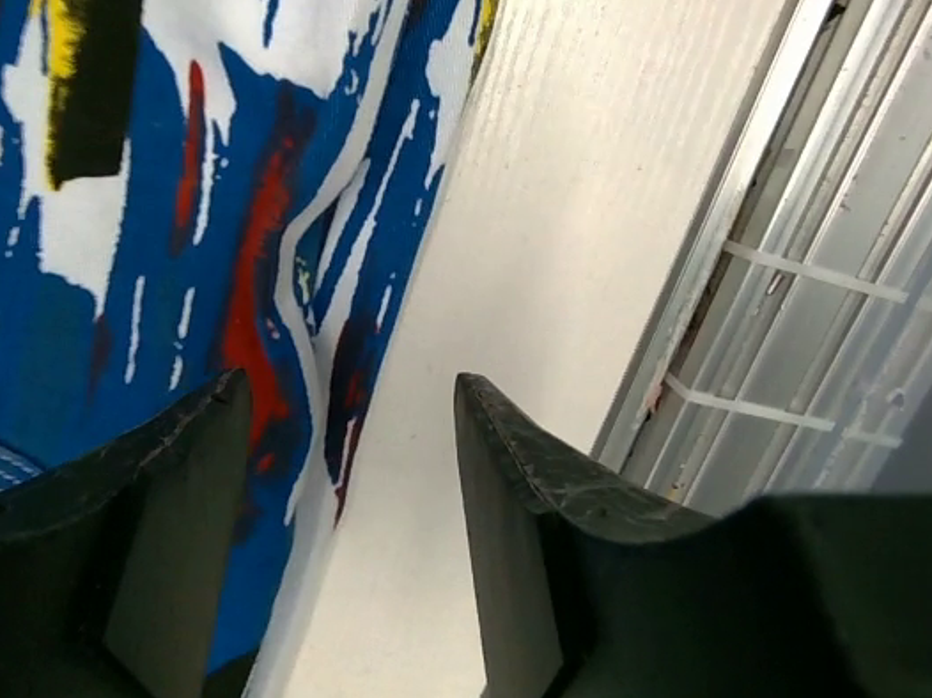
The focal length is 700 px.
(1) Looking at this frame, should the TCP go left to align with the cloth at [137, 119]?
Solution: yes
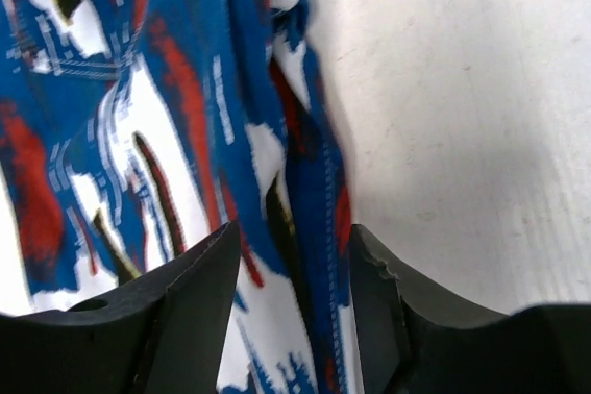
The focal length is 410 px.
(2) Looking at this frame, should the TCP go left to align with the cloth at [149, 70]?
Solution: yes
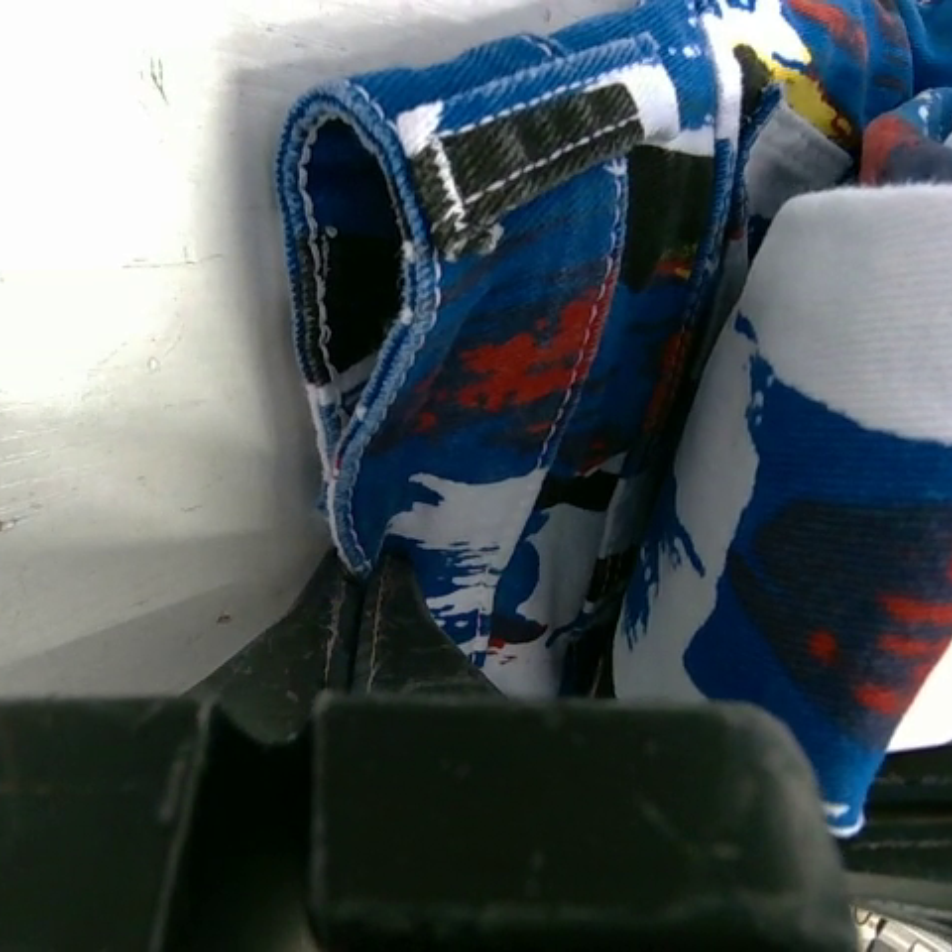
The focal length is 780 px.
(3) Looking at this frame, should the TCP go left to align with the cloth at [562, 223]?
Solution: no
